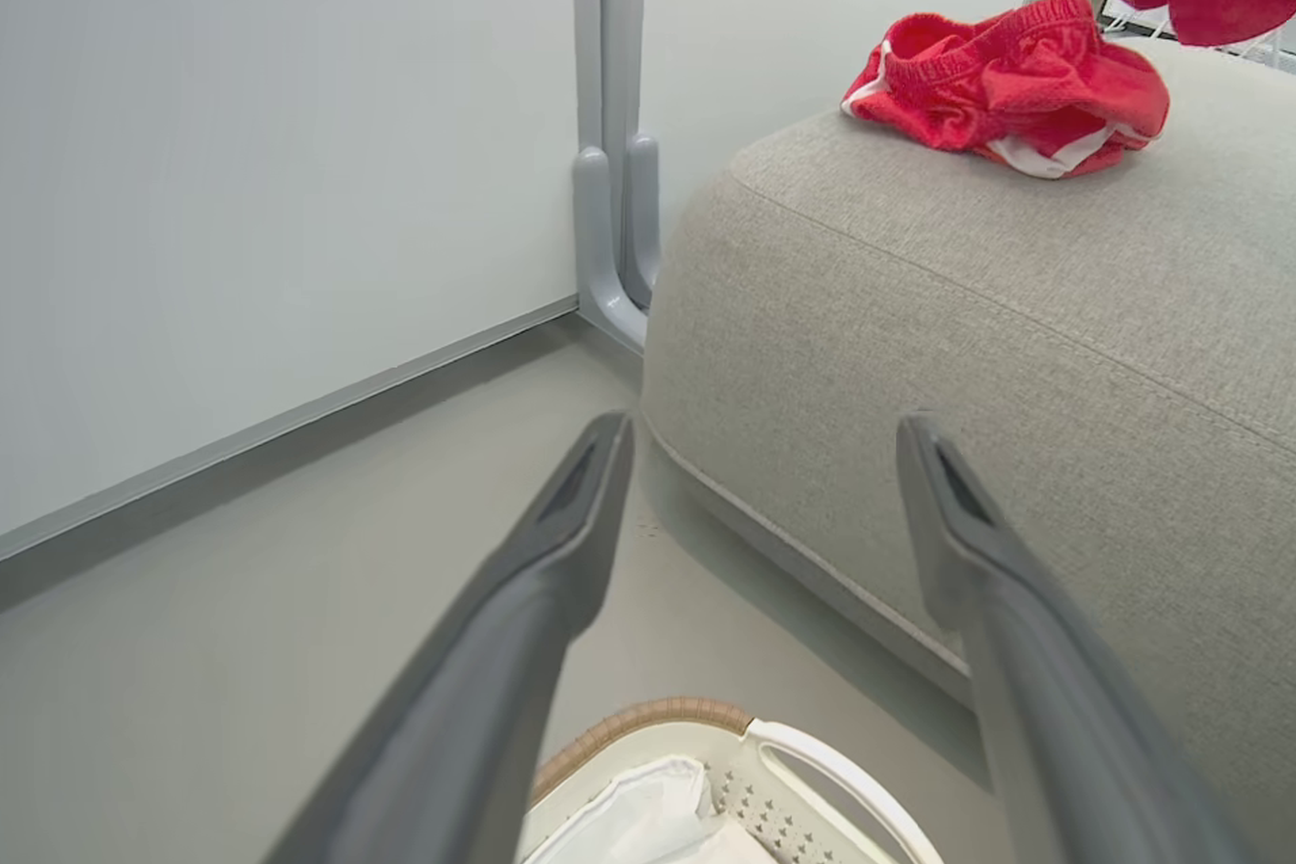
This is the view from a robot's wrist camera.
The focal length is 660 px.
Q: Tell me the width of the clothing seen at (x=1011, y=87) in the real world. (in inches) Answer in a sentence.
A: The real-world width of the clothing seen at (x=1011, y=87) is close to 3.5 in.
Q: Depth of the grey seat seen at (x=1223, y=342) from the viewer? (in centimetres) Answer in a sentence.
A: The estimated depth of the grey seat seen at (x=1223, y=342) from the camera is 31.1 cm.
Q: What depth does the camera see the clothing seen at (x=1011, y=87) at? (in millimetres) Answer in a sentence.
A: From where the picture was taken, the clothing seen at (x=1011, y=87) is about 361 mm away.
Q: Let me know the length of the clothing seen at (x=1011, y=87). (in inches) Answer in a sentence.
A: End to end, the clothing seen at (x=1011, y=87) spans about 7.2 in.
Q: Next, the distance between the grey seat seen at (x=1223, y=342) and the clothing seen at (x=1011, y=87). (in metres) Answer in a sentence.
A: The clothing seen at (x=1011, y=87) lies at a distance from the grey seat seen at (x=1223, y=342) of about 0.179 m.
